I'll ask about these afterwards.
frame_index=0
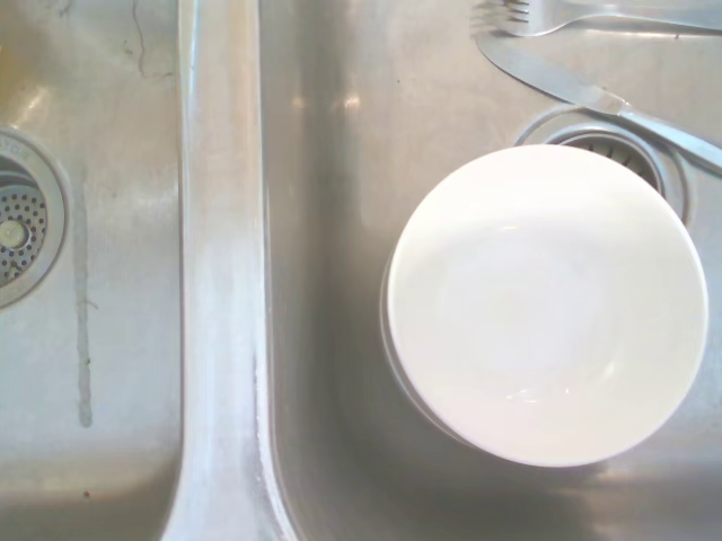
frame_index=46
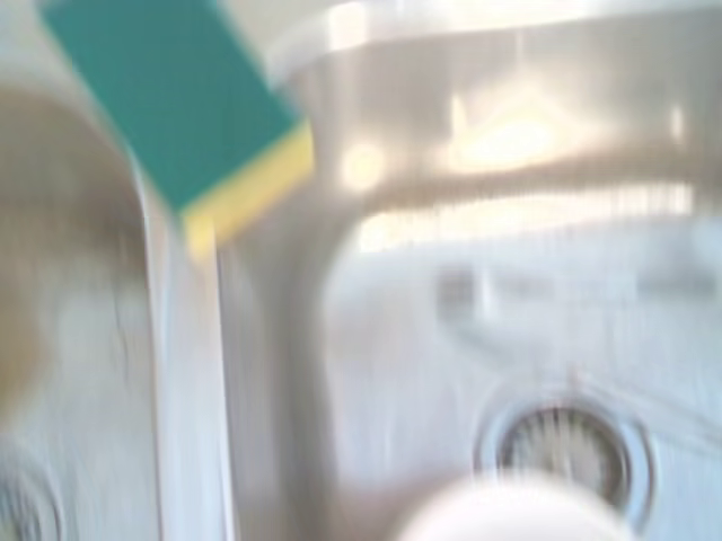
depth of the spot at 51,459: 47 centimeters
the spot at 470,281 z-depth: 48 centimeters
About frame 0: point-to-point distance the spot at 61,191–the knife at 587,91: 35 centimeters
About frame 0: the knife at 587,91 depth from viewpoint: 44 centimeters
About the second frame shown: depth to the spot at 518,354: 47 centimeters
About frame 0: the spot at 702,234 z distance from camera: 43 centimeters
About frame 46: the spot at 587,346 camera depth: 47 centimeters
